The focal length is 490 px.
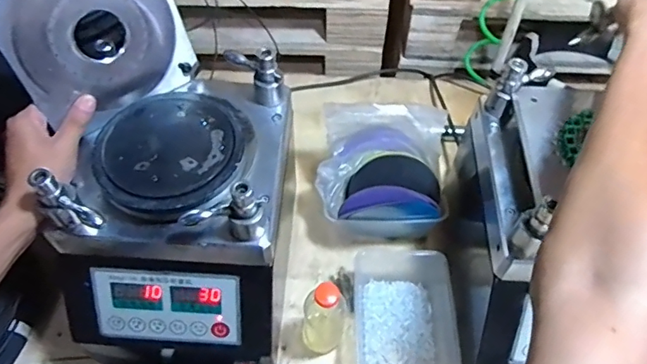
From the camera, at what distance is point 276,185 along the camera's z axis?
0.507m

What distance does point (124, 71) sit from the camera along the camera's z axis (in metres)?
0.535

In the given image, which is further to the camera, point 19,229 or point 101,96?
point 101,96

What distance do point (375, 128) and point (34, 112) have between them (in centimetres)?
42.4

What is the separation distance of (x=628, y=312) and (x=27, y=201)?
0.479 m

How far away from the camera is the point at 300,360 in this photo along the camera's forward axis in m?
0.635

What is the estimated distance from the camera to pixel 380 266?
2.261ft

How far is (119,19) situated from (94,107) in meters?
0.096

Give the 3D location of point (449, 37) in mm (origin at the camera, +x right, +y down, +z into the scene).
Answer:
(250, -285, 969)

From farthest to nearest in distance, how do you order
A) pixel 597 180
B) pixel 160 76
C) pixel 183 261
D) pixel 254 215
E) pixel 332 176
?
pixel 332 176, pixel 160 76, pixel 183 261, pixel 254 215, pixel 597 180

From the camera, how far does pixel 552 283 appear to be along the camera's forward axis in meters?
0.292

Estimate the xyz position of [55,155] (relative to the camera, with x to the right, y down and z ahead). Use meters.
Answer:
(-0.265, -0.026, 0.484)

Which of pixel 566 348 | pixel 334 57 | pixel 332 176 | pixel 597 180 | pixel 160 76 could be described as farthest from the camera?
pixel 334 57

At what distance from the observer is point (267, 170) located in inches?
20.11

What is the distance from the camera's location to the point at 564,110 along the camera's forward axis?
516 mm

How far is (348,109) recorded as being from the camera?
693 mm

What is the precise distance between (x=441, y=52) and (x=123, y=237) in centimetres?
74.5

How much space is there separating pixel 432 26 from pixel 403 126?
33.8cm

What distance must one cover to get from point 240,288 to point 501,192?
0.923 feet

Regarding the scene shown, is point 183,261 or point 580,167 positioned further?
point 183,261

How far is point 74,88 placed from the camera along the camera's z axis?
507mm

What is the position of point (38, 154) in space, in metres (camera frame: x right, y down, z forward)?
(-0.275, -0.026, 0.473)

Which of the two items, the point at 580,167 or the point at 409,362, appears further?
the point at 409,362
